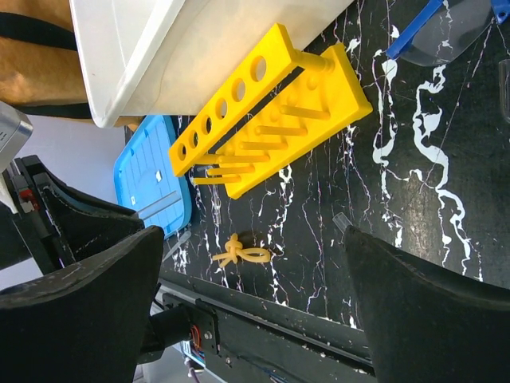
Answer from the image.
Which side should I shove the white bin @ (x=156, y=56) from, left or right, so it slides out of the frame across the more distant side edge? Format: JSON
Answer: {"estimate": "left"}
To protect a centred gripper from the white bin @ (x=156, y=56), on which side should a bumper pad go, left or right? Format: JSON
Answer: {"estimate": "left"}
